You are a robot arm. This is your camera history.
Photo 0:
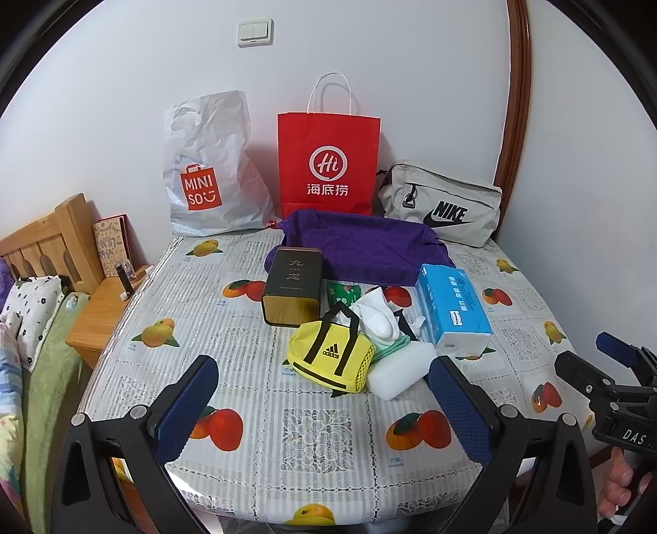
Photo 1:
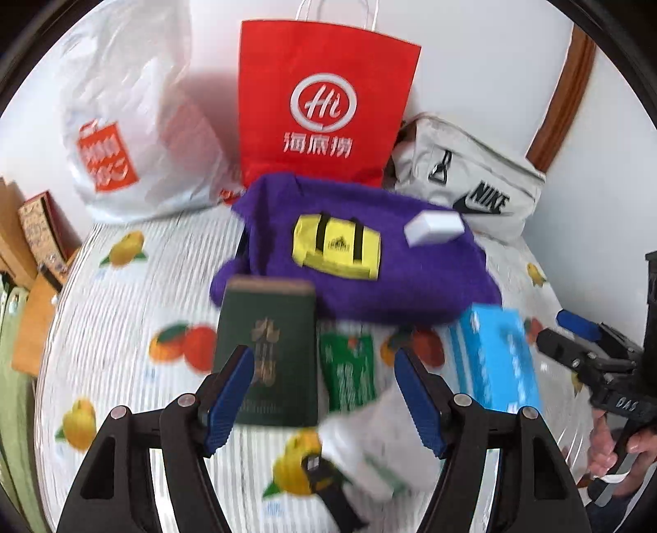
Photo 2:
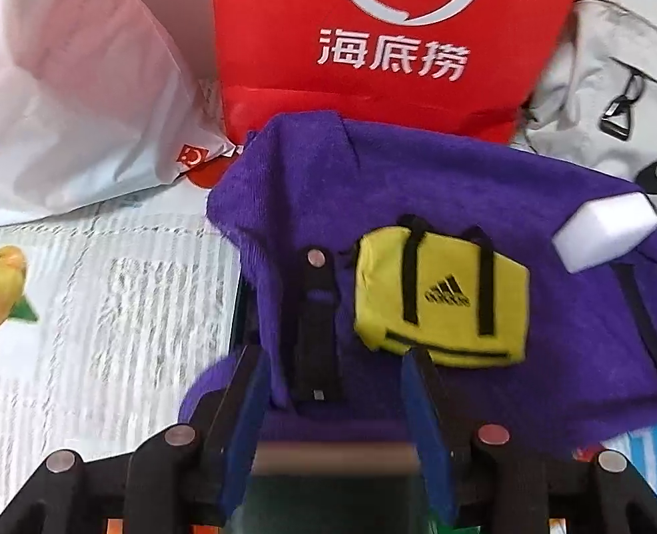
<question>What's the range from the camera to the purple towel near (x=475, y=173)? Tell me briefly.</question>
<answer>That's 29.2 cm.</answer>
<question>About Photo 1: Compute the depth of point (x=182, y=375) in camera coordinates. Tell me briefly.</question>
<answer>20.6 cm, roughly.</answer>
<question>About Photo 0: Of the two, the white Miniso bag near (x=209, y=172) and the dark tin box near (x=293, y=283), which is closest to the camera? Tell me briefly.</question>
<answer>Going with the dark tin box.</answer>
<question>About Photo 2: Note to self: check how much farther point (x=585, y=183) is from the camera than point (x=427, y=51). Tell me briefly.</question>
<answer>About 6.2 cm.</answer>
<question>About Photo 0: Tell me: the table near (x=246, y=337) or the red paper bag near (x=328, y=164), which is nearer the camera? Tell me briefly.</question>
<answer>I'd say the table.</answer>
